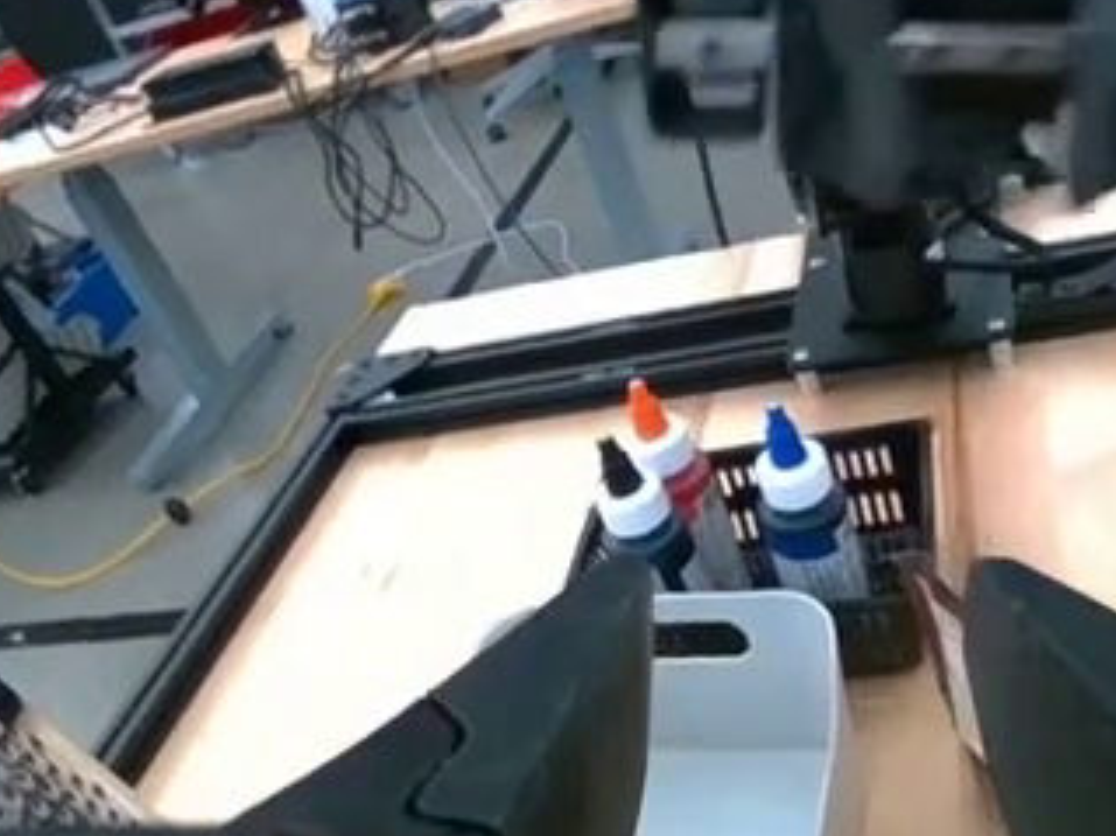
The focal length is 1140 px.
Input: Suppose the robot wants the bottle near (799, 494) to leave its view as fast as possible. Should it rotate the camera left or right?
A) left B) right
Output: A)
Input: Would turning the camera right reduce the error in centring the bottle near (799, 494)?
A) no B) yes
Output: B)
